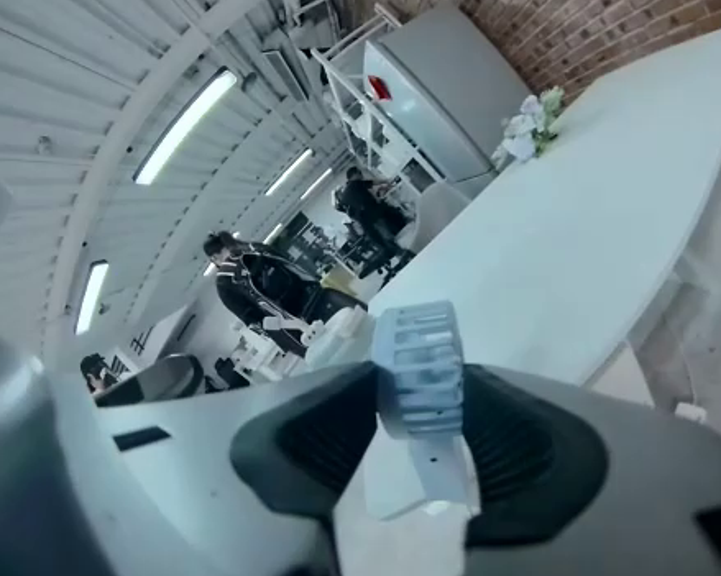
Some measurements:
Seen from the camera, pixel (439,53) lies at a depth of 82 centimetres.
From where the picture was taken, the fan at (416,370) is about 10 centimetres away.
Depth comparison of pixel (235,329) and pixel (424,265): the farther is pixel (235,329).
When pixel (437,199) and pixel (234,63) are compared by camera distance, the farther is pixel (234,63).
Going straight from pixel (424,265) to the fan at (416,370) covers 57 centimetres.
Looking at pixel (371,127) and pixel (334,153), what sits nearer the lens is pixel (371,127).
distance from pixel (371,127) to pixel (235,329) is roughly 203 centimetres
